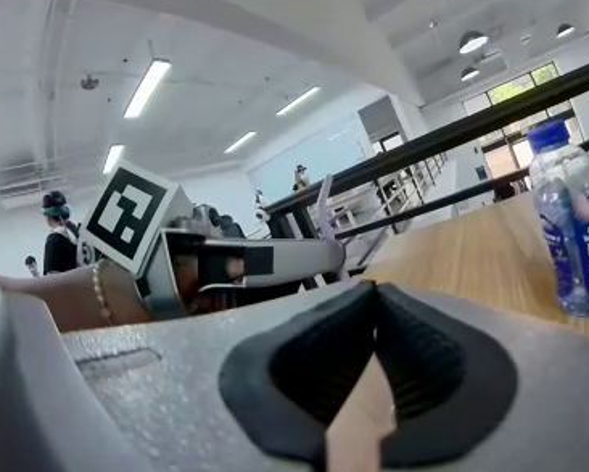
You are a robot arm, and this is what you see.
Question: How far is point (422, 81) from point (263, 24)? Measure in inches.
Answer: roughly 233.3in

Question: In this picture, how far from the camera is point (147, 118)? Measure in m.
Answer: It's roughly 4.538m from the lens.

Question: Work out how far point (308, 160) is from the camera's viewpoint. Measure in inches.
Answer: Looks like 224.7in.

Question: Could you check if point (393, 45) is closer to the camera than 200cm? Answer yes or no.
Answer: no

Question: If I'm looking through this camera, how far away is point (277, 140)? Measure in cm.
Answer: Around 603.1cm.

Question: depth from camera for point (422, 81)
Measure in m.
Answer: Estimated at 5.086m.

